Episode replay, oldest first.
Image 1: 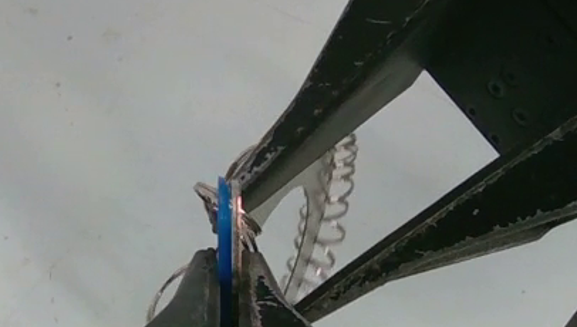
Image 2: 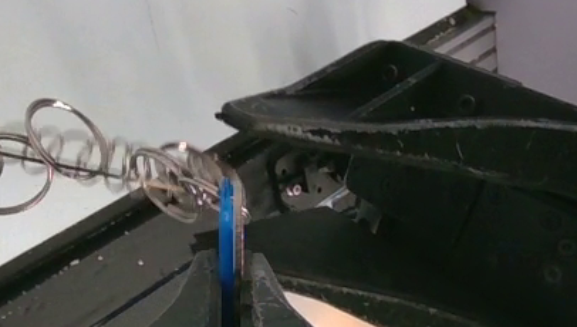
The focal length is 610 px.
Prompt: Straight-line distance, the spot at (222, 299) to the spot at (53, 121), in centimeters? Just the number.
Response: 35.5

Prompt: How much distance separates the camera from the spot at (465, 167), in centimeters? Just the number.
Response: 17.6

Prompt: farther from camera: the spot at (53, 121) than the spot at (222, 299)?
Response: Yes

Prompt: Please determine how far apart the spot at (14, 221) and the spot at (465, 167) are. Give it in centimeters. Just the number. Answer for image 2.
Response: 34.3

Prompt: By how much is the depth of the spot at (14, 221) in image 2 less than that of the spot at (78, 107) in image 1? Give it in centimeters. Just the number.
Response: 9.6

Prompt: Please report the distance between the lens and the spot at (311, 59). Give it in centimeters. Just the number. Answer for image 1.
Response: 51.9

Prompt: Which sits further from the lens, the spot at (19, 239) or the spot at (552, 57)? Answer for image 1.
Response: spot at (19, 239)

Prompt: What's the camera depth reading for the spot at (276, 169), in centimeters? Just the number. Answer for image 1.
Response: 14.3

